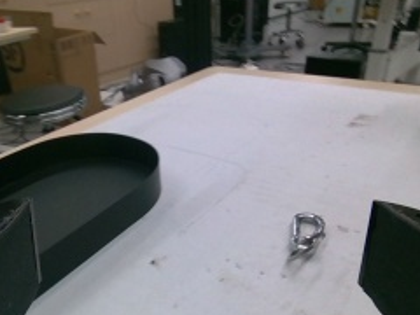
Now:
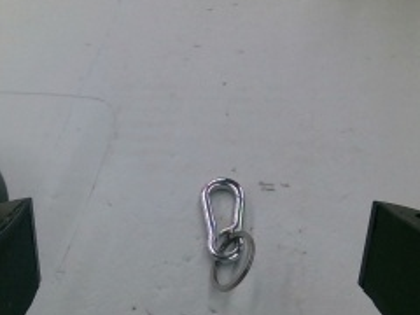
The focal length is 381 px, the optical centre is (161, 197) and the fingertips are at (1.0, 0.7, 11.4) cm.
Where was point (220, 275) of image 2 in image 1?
[294, 259]
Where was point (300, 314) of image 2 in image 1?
[348, 293]
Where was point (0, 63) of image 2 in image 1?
[177, 135]
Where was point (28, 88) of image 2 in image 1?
[191, 149]
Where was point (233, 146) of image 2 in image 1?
[324, 204]
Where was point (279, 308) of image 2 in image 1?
[333, 286]
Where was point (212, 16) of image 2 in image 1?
[329, 145]
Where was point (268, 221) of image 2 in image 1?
[339, 245]
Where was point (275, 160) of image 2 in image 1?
[353, 218]
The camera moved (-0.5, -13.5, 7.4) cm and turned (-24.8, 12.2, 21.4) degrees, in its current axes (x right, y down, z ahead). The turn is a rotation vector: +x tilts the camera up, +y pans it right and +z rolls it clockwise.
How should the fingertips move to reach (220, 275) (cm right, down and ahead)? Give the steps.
In image 1: (294, 259)
Lens distortion: small
With the camera's turn undone = (294, 259) rotated by (24.8, -12.2, -21.4) degrees = (195, 57)
Disparity in y = 57 − 275 = -218 px
Pixels from centre = 57 − 197 = -140 px
Depth = (focal length × move down − pixels from centre × move ahead) ÷ disparity = (381 × (-13.5) − (-140) × 7.4) ÷ (-218) = (-5143.5 − (-1036)) ÷ (-218) = -4107.5 ÷ (-218) = 18.8 cm
Right of the camera = (x − centre x) × depth ÷ focal length = (220 − 161) × 18.8 ÷ 381 = 2.9 cm
Down from the camera = (y − centre y) × depth ÷ focal length = (275 − 197) × 18.8 ÷ 381 = 3.8 cm
Offset = (right, down, depth) − fingertips = (2.9, 3.8, 18.8) − (1.0, 0.7, 11.4) = (1.9, 3.1, 7.4) cm
Between the fingers? no
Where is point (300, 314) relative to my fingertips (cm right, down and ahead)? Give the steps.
In image 1: (348, 293)
Lens distortion: small
With the camera's turn undone = (348, 293) rotated by (24.8, -12.2, -21.4) degrees = (249, 71)
Disparity in y = 71 − 314 = -243 px
Pixels from centre = 71 − 197 = -126 px
Depth = (focal length × move down − pixels from centre × move ahead) ÷ disparity = (381 × (-13.5) − (-126) × 7.4) ÷ (-243) = (-5143.5 − (-932.4)) ÷ (-243) = -4211.1 ÷ (-243) = 17.3 cm
Right of the camera = (x − centre x) × depth ÷ focal length = (300 − 161) × 17.3 ÷ 381 = 6.3 cm
Down from the camera = (y − centre y) × depth ÷ focal length = (314 − 197) × 17.3 ÷ 381 = 5.3 cm
Offset = (right, down, depth) − fingertips = (6.3, 5.3, 17.3) − (1.0, 0.7, 11.4) = (5.3, 4.6, 5.9) cm
Between the fingers? no
